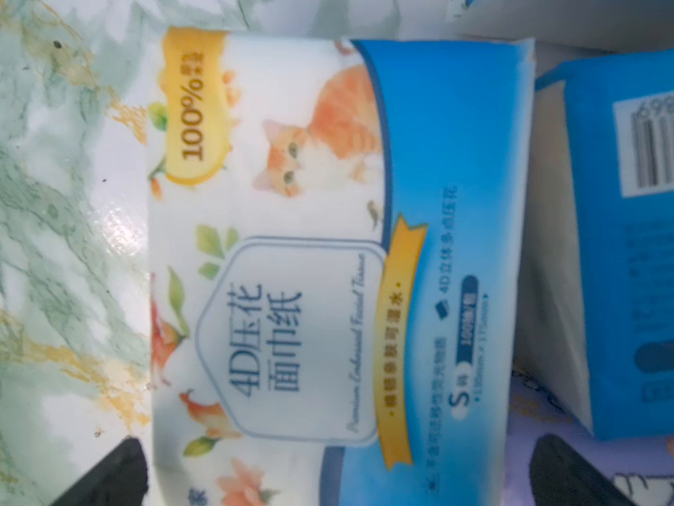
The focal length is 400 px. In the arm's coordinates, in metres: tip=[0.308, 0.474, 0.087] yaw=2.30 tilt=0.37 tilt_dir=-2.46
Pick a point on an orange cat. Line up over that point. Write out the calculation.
Orange cat: at (344, 120)
Spot straight below the gripper: (331, 460)
Error right in the picture ≈ 0.002 m
Error up in the picture ≈ 0.074 m
Picture right, in the arm's axes = (cos(yaw), sin(yaw)) = (cos(2.30), sin(2.30)) = (-0.666, 0.746)
Picture up, in the arm's axes = (-sin(yaw), cos(yaw)) = (-0.746, -0.666)
Move = error right * picture right + error up * picture up = 0.002 * (-0.666, 0.746) + 0.074 * (-0.746, -0.666) = (-0.057, -0.048) m
New position = tip + move = (0.308, 0.474) + (-0.057, -0.048) = (0.251, 0.426) m
Length of the move = sqrt((-0.057)^2 + (-0.048)^2) = 0.075 m
Lined up before moving (within 0.02 m)? 0.075 >= 0.02, so no
